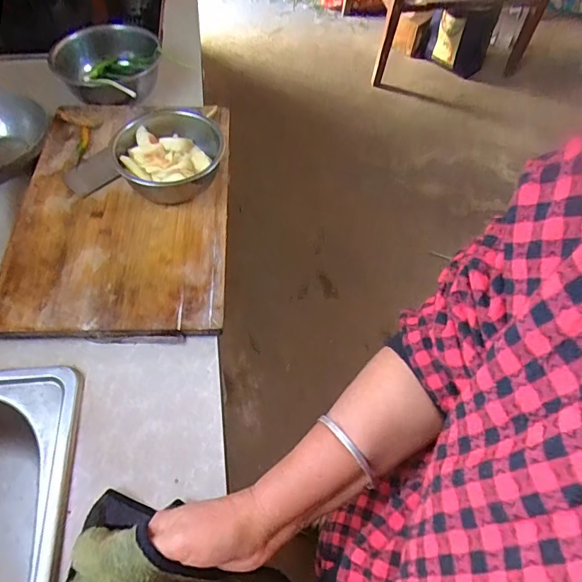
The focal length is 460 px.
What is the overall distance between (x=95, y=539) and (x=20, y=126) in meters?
0.70

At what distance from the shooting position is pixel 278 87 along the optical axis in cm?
210.6

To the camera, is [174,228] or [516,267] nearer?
[516,267]

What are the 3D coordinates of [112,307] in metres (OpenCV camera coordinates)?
(-0.236, 0.023, 0.597)

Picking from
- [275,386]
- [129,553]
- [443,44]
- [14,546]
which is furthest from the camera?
[443,44]

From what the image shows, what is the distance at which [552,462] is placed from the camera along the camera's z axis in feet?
0.60

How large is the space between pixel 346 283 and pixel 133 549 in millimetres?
1522

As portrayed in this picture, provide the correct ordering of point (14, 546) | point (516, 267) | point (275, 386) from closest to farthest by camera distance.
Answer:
1. point (516, 267)
2. point (14, 546)
3. point (275, 386)

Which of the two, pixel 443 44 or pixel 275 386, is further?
pixel 443 44

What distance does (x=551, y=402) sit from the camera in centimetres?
19.8

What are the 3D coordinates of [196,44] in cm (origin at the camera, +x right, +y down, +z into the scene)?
(-22.1, -57.3, 106.1)

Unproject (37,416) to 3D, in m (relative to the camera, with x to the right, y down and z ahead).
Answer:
(-0.306, 0.152, 0.540)

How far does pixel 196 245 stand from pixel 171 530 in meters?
0.42

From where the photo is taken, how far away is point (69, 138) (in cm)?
76.3

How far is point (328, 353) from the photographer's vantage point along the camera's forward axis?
72.24 inches

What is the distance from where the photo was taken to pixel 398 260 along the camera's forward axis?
5.990 ft

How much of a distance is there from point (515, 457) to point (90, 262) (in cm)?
58.5

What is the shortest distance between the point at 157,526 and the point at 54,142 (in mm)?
670

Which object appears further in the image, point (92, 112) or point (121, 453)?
point (92, 112)

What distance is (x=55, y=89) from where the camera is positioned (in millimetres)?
800

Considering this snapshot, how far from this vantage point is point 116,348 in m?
0.59

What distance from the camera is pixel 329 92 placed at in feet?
6.51

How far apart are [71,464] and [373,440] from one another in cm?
36.4
